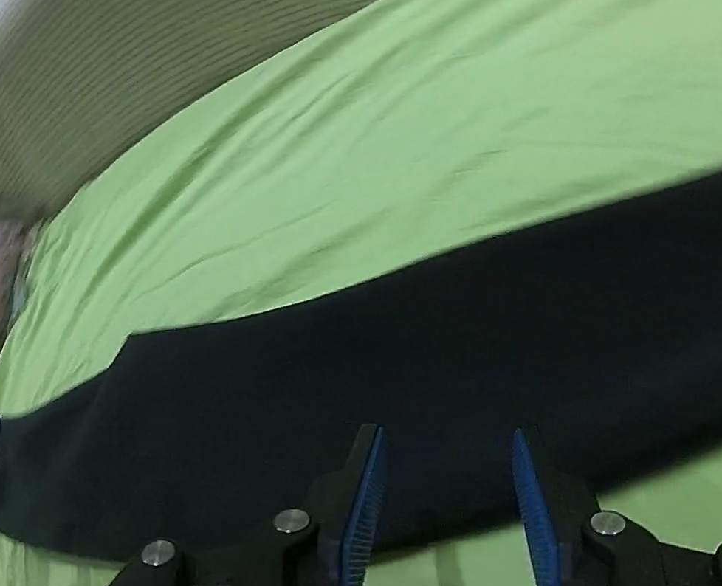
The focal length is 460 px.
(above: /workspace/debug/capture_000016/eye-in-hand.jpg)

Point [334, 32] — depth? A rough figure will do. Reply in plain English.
Close to 44 cm.
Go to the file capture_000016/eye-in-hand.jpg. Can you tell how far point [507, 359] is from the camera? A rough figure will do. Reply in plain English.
It's roughly 18 cm from the lens.
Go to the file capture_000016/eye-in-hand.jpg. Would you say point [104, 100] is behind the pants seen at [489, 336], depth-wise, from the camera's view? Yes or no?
yes
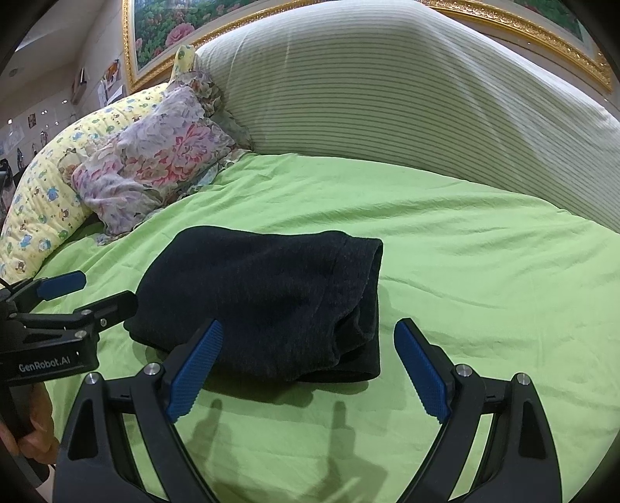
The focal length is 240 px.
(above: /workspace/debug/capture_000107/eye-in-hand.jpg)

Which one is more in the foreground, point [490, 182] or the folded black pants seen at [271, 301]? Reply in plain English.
It looks like the folded black pants seen at [271, 301] is nearer.
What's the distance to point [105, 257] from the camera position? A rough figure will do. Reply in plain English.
Approximately 32 cm.
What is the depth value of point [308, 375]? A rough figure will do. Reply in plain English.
Approximately 18 cm.
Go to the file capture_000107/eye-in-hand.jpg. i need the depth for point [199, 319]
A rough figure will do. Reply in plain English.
18 cm from the camera.
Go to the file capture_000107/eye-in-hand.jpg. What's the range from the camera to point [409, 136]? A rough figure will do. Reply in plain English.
Roughly 38 cm.
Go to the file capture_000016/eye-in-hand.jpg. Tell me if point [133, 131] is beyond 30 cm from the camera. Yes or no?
yes
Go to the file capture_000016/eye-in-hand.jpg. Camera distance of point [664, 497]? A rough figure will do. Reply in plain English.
13 cm from the camera.
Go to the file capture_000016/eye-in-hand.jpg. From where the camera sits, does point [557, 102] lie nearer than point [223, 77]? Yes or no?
yes
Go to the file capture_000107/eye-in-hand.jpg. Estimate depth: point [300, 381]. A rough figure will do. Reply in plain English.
Depth: 19 cm.
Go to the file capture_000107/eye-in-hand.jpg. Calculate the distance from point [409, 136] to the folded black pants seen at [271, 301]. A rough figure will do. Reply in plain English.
They're about 40 cm apart.
